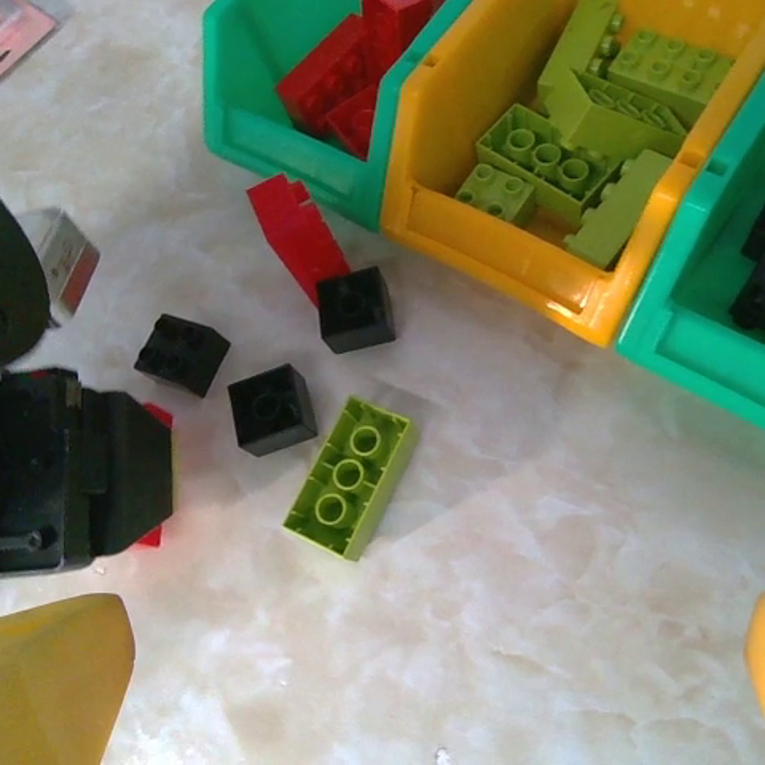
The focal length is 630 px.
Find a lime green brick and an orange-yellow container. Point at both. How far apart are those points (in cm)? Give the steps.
Lime green brick: at (343, 501), depth ≈ 26.4 cm
Orange-yellow container: at (485, 67), depth ≈ 28.4 cm
Difference across the image ≈ 20.3 cm
Depth difference = 28.4 - 26.4 = 2.0 cm
Straight-line distance = √(difference across the image² + depth difference²) = √(20.3² + 2.0²) = 20.4 cm
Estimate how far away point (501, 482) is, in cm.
27.6
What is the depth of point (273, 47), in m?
0.331
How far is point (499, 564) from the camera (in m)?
0.264
